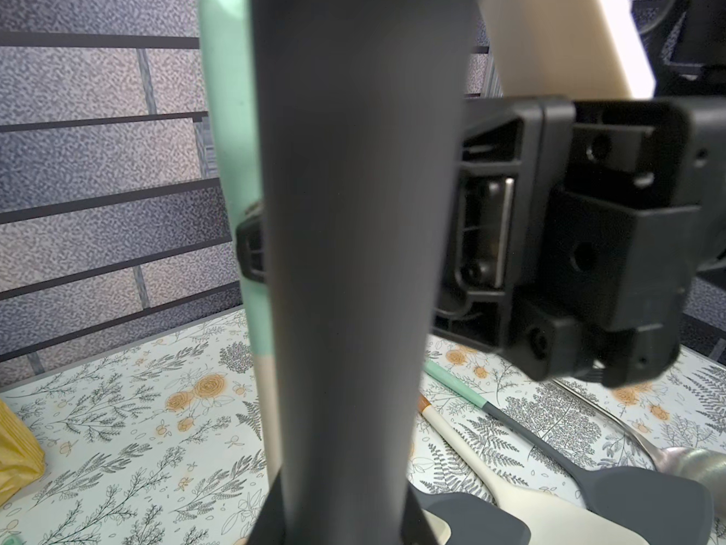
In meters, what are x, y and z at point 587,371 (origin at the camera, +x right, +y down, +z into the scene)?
(0.056, 0.023, 0.100)

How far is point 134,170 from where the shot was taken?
1.535 feet

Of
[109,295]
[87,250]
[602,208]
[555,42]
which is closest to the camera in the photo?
[602,208]

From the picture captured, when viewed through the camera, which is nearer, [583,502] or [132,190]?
[583,502]

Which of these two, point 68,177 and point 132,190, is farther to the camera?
point 132,190

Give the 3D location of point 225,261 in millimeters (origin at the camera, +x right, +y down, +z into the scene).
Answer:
(-235, -18, 608)

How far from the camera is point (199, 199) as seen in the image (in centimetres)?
53.9

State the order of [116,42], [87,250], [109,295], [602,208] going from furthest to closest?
[109,295]
[87,250]
[116,42]
[602,208]

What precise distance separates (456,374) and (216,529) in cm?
34.3

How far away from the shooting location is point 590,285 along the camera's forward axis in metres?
0.090

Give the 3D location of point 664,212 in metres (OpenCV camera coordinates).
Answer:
(0.061, -0.012, 0.080)

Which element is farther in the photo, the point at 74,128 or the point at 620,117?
the point at 74,128

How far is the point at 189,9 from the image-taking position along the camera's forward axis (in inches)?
17.13

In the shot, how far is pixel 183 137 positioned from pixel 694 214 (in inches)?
21.46

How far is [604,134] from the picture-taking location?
8.7 centimetres

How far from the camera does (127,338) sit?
0.553 m

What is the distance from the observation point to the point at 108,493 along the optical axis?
14.04 inches

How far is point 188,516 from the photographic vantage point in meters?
0.349

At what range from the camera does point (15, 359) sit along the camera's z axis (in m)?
0.466

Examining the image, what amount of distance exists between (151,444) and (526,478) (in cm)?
41.5

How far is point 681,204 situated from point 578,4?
0.053 metres

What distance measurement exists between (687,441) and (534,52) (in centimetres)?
55.3

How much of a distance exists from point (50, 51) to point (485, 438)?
64.1 cm
